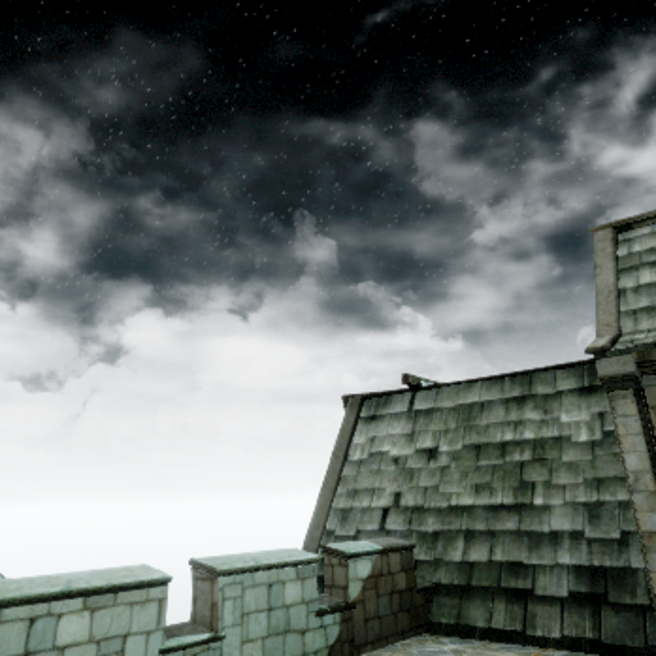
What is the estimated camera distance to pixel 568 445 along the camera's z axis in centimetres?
1426

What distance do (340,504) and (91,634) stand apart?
32.2 ft

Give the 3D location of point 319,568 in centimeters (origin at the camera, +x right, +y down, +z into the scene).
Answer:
(-25, 586, 1611)

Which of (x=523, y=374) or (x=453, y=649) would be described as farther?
(x=523, y=374)

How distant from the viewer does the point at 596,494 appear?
13157 mm

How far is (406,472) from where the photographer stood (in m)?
16.5

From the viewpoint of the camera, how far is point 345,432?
18821 millimetres

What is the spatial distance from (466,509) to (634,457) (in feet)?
15.6

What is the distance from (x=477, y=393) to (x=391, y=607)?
625 centimetres

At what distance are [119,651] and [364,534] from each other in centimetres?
863

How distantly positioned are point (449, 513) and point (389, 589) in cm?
285

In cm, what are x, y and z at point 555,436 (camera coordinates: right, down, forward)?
(521, 237, 1460)

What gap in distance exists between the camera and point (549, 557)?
12.9 m

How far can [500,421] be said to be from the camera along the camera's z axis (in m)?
15.8

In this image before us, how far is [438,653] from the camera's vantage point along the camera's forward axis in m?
11.7

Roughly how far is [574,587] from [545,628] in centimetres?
92

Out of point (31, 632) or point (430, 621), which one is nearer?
point (31, 632)

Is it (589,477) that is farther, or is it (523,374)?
(523,374)

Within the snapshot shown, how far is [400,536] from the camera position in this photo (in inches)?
603

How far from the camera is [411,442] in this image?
17093mm

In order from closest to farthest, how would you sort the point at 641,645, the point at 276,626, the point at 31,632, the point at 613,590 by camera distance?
the point at 31,632
the point at 276,626
the point at 641,645
the point at 613,590

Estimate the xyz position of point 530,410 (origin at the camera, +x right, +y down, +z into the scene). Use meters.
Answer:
(4.97, 1.89, 15.49)

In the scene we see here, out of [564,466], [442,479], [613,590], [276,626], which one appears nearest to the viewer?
[276,626]
